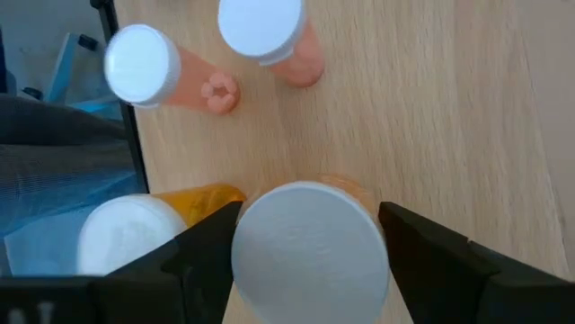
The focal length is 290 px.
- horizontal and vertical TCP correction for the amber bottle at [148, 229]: 0.058 metres left / 0.002 metres down
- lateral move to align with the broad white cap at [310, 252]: 0.004 metres left
